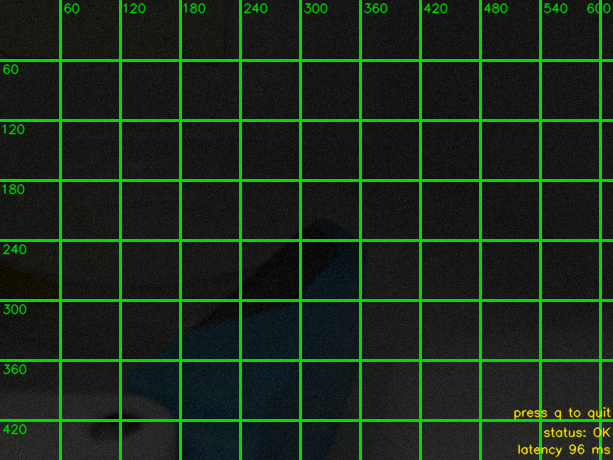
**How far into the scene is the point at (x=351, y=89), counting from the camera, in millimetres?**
327 mm

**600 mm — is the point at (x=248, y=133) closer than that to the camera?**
yep

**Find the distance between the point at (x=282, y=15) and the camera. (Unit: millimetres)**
308 mm

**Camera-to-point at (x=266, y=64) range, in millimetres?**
316 mm

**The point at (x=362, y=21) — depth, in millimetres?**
314 mm

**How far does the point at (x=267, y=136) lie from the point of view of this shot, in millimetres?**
328 mm

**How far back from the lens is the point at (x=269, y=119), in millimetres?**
327 mm

